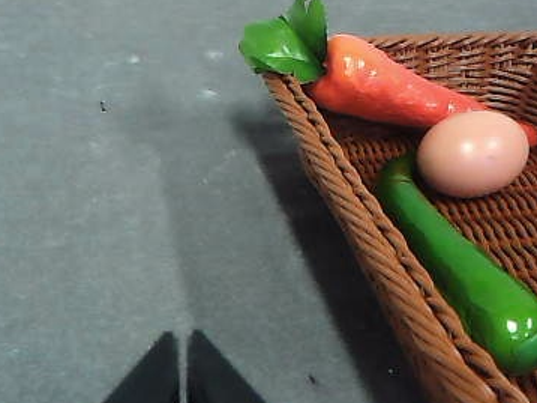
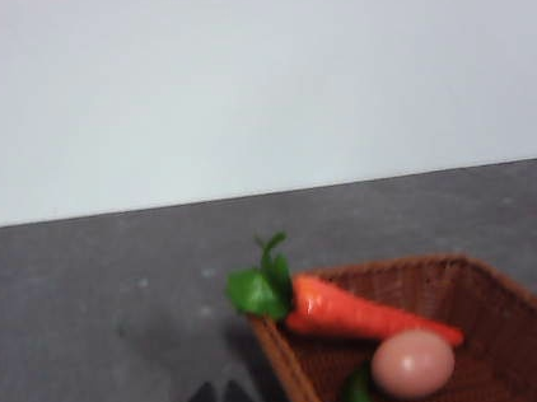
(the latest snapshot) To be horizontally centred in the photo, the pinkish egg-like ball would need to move left.
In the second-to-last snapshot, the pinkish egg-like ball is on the right.
